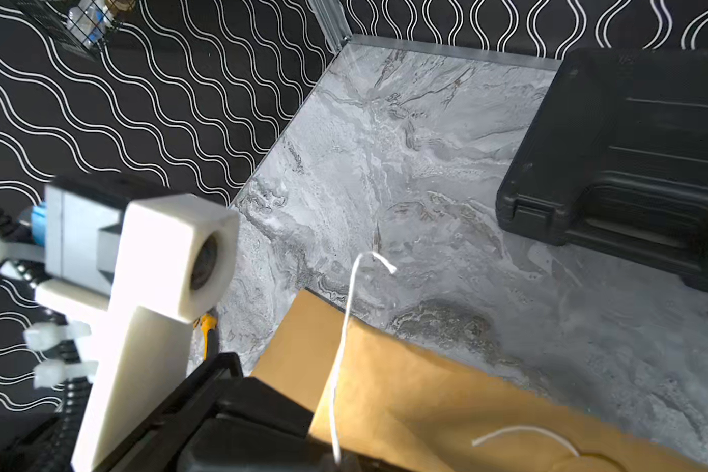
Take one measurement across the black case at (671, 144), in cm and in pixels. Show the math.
True size: about 19.7 cm
Edges: (669, 272), (673, 52)
Size in the image = sqrt((673 - 669)^2 + (272 - 52)^2) = 220 px
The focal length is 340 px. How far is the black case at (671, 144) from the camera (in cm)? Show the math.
Distance from the camera = focal length * true size / size in the image = 340 * 19.7 / 220 = 30.4 cm
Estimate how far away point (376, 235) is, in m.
0.47
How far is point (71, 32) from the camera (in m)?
0.33
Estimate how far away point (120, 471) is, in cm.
10.4
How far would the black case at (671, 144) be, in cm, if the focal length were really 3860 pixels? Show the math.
Distance from the camera = focal length * true size / size in the image = 3860 * 19.7 / 220 = 345.6 cm
